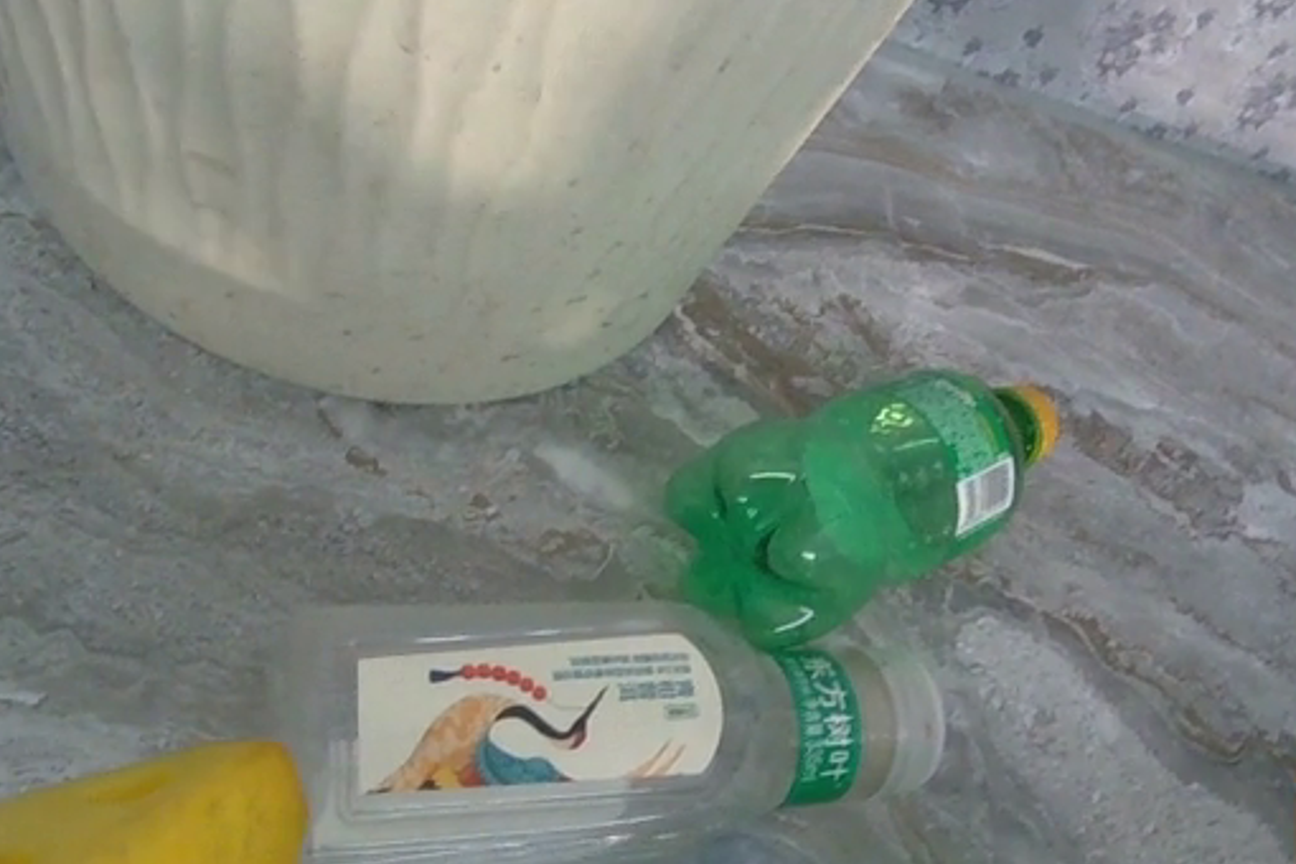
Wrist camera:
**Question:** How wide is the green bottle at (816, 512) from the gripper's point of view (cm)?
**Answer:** 6

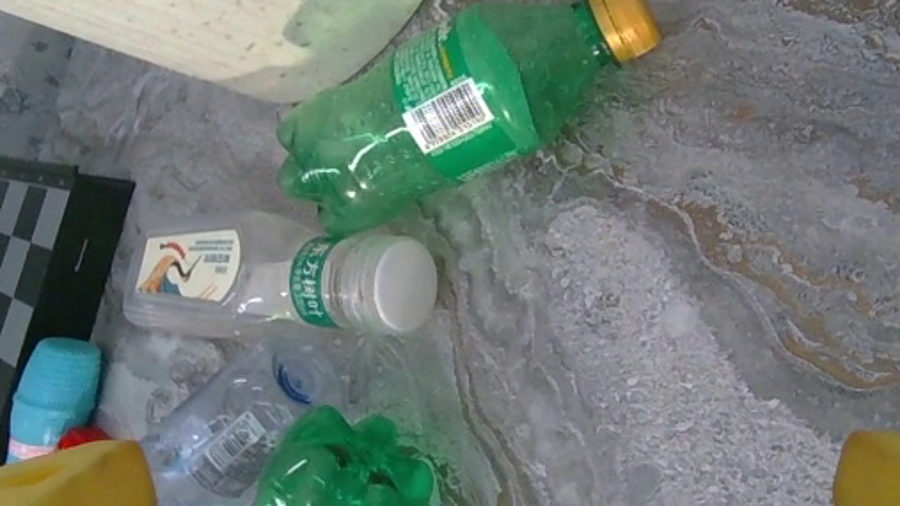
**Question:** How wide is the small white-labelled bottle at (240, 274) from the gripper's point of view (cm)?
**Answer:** 5

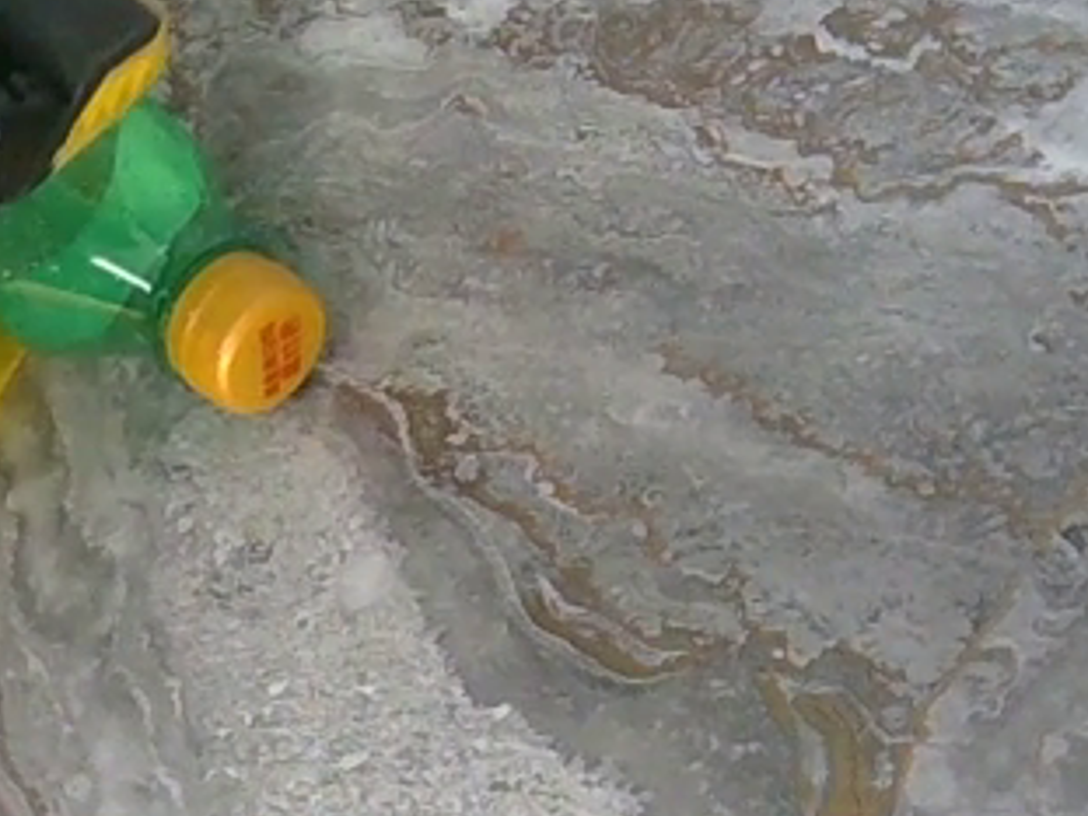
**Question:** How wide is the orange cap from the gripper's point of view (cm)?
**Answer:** 3

